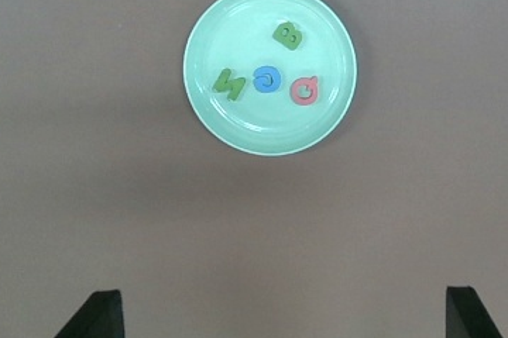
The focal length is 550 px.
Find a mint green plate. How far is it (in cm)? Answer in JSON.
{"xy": [268, 61], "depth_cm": 64.4}
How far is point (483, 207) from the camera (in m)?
0.675
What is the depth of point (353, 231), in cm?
68.1
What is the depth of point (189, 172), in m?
0.671
